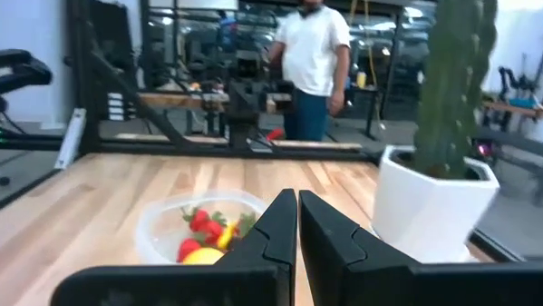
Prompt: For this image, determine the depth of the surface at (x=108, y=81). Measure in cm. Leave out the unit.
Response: 68.8

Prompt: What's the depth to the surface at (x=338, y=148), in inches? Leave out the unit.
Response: 33.0

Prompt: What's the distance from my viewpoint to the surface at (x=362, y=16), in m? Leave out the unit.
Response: 4.353

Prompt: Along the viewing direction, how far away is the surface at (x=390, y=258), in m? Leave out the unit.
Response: 0.060

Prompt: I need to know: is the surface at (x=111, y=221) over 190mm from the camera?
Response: yep

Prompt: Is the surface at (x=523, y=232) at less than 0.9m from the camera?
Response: nope

